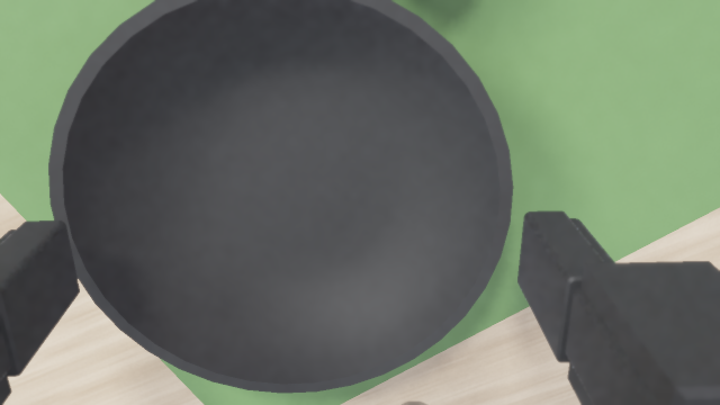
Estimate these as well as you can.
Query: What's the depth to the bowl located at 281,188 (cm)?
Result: 16.3 cm
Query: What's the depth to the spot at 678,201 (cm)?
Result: 17.3 cm
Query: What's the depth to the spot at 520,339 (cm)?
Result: 19.1 cm
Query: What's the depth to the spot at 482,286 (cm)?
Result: 15.3 cm
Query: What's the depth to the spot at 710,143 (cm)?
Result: 16.6 cm
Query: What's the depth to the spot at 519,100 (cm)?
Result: 15.9 cm
